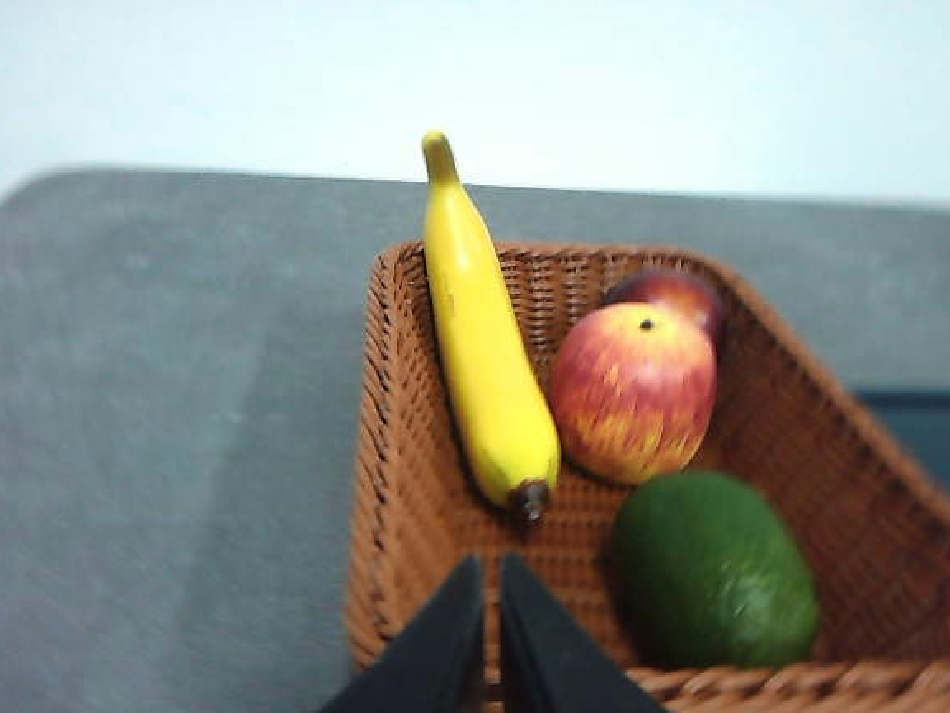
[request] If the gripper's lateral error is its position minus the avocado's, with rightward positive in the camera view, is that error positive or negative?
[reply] Negative.
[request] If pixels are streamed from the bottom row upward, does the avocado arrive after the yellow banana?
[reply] No.
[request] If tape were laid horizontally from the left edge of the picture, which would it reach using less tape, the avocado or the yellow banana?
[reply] The yellow banana.
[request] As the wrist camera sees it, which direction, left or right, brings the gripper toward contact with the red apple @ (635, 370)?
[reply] Right.
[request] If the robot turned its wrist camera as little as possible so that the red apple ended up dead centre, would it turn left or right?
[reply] Right.
